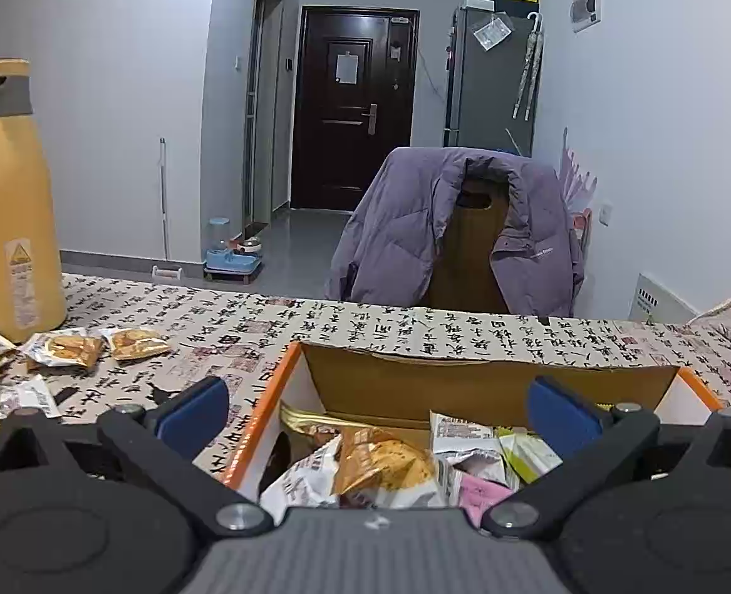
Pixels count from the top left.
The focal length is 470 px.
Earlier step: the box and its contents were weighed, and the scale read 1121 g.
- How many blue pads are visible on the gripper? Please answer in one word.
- Two
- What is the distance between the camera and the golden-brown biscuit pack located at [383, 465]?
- Approx. 213 mm.
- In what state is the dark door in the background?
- It is shut.
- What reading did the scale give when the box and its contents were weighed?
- The scale gave a reading of 1121 g.
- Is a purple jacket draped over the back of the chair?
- Yes, it is.
